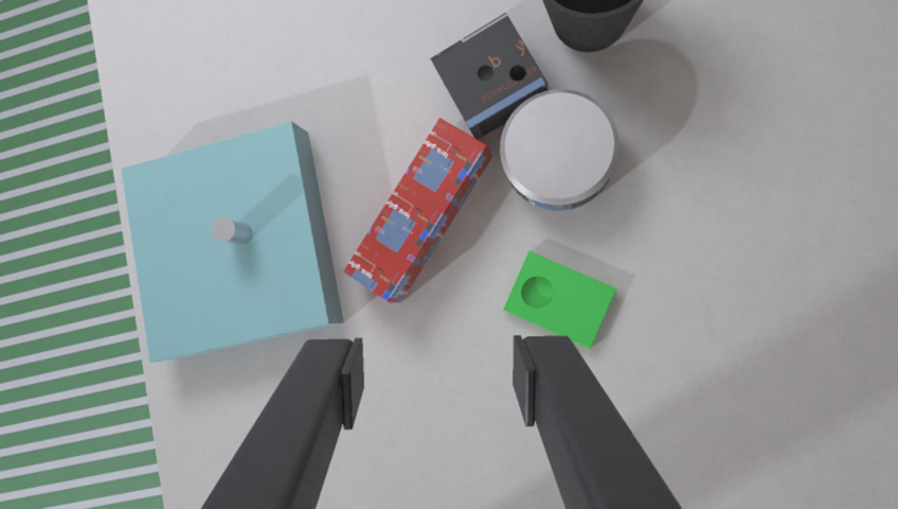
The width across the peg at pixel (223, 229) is 1.8 cm.
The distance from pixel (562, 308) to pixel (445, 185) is 12.6 cm.
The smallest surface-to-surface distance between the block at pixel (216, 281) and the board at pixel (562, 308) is 12.9 cm.
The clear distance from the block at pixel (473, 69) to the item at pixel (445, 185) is 0.4 cm.
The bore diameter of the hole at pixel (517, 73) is 1.2 cm.
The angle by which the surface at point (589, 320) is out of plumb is 90 deg.
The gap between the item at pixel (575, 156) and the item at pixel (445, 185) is 0.9 cm.
